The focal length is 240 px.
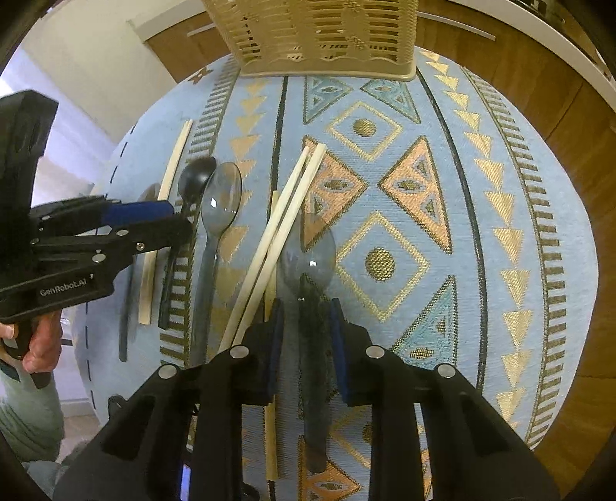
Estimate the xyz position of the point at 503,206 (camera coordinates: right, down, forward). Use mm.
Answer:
(137, -31, 121)

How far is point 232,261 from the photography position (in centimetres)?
15.0

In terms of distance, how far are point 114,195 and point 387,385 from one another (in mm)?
313

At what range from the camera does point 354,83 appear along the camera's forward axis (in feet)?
0.566

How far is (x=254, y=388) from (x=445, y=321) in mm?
108

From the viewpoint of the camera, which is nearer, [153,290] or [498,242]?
[498,242]

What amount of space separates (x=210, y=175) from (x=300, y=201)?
3.33 inches

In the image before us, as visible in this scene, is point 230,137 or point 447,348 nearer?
point 447,348

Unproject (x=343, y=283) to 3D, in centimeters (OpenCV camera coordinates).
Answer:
(2.1, 1.8, 13.3)

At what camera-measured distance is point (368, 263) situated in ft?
0.436

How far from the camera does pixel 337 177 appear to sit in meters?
0.151

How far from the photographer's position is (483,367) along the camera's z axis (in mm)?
101

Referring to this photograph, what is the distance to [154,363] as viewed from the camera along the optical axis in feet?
0.472

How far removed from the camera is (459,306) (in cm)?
11.5

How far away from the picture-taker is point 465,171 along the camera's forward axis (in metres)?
0.133

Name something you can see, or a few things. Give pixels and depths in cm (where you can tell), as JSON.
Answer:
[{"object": "black spoon", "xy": [194, 177], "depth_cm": 17.0}, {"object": "blue patterned cloth", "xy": [500, 192], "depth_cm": 12.4}, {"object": "slatted beige basket", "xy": [319, 34]}]

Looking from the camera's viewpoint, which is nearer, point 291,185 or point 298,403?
point 298,403

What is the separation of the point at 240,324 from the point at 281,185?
0.309ft
